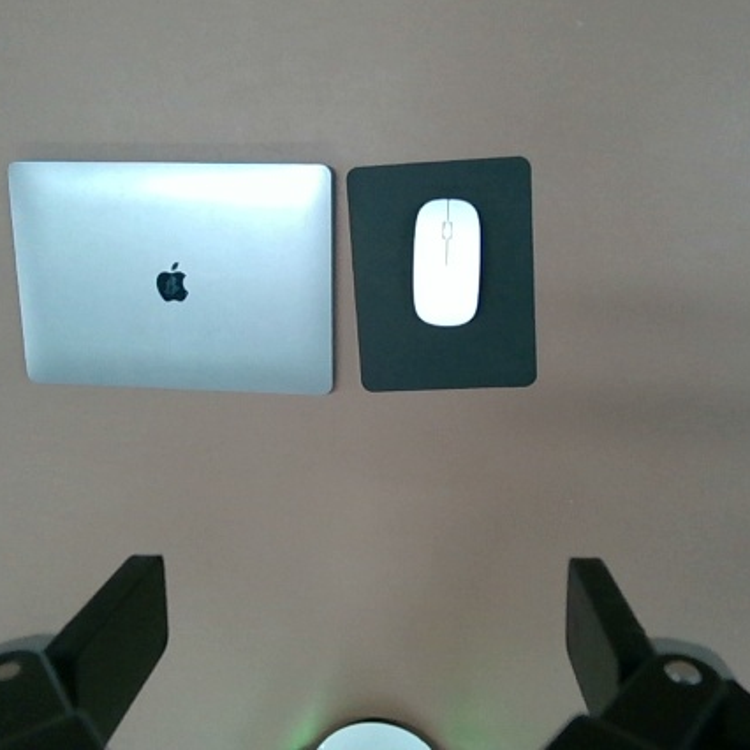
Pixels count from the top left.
straight-line distance the mouse at 448,226 to the silver laptop at 175,275:
10.1 inches
physically larger of the silver laptop at 175,275, the mouse at 448,226:
The silver laptop
object width the mouse at 448,226:
2.3 inches
